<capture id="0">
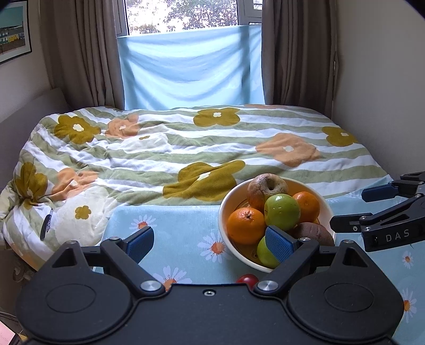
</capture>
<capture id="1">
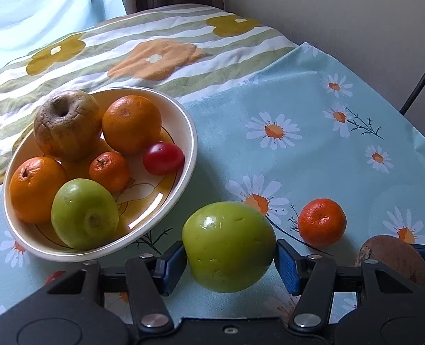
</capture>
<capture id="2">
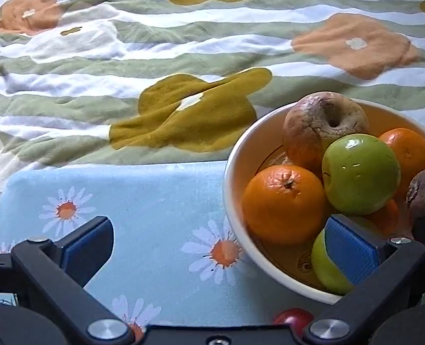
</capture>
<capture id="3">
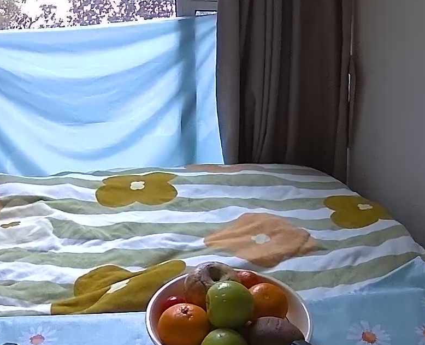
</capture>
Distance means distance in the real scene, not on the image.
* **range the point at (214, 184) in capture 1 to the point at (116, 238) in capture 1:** 0.099 m
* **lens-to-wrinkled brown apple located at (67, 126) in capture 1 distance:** 0.202 m
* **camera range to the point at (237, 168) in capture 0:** 0.712 m
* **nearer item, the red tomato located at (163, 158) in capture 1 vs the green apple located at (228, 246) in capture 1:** The green apple
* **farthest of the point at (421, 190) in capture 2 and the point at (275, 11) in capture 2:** The point at (275, 11) in capture 2
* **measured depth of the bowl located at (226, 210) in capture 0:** 0.331 m
